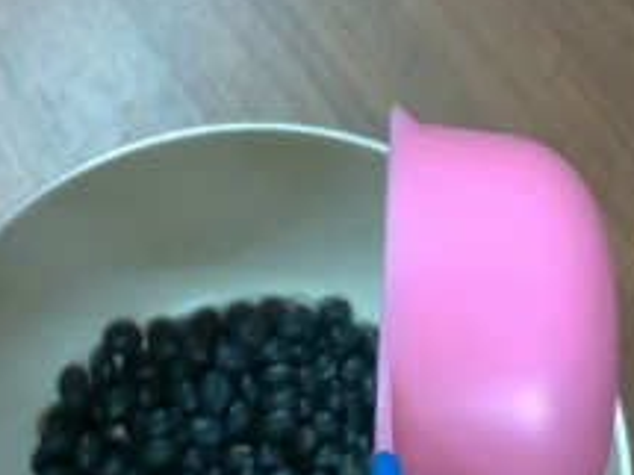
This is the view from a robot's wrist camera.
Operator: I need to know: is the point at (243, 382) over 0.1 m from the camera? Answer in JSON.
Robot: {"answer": true}
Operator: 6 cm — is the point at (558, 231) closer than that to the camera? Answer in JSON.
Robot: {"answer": false}
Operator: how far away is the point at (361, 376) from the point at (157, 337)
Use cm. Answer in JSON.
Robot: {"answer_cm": 5.9}
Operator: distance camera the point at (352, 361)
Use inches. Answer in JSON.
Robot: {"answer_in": 11.0}
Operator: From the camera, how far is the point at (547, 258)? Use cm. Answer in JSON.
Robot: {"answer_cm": 13.1}
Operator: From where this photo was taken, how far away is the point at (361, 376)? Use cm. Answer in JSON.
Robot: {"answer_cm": 27.6}
